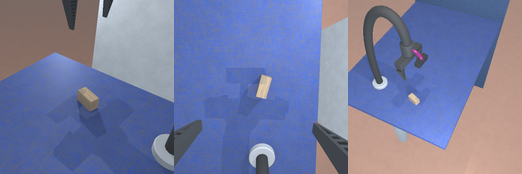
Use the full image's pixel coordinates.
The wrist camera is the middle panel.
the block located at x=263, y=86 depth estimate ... 0.31 meters
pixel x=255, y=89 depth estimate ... 0.35 meters
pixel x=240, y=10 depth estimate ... 0.30 meters
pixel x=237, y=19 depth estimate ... 0.30 meters
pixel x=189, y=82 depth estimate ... 0.34 meters
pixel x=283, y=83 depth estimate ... 0.35 meters
